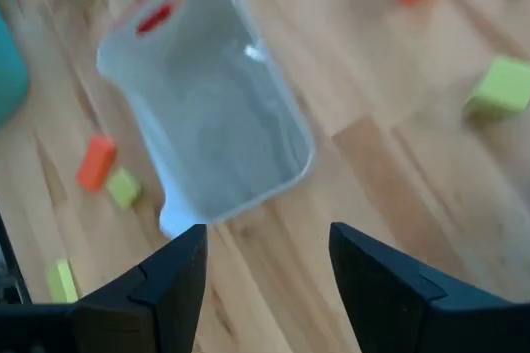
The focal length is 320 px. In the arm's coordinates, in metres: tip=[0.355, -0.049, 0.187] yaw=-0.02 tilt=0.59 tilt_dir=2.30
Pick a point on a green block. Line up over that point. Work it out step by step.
Green block: at (122, 185)
Spot straight below the gripper: (344, 214)
Offset right in the image ≈ -0.235 m
Offset up in the image ≈ 0.027 m
Image right, in the arm's axes = (cos(yaw), sin(yaw)) = (cos(-0.02), sin(-0.02)) = (1.000, -0.020)
Image up, in the arm's axes = (-sin(yaw), cos(yaw)) = (0.020, 1.000)
Move = offset right × image right + offset up × image up = -0.235 × (1.000, -0.020) + 0.027 × (0.020, 1.000) = (-0.234, 0.032) m
New position = tip + move = (0.355, -0.049) + (-0.234, 0.032) = (0.121, -0.017) m
Length of the move = √((-0.234)² + 0.032²) = 0.236 m
Lined up already (within 0.02 m)? 0.236 ≥ 0.02, so no
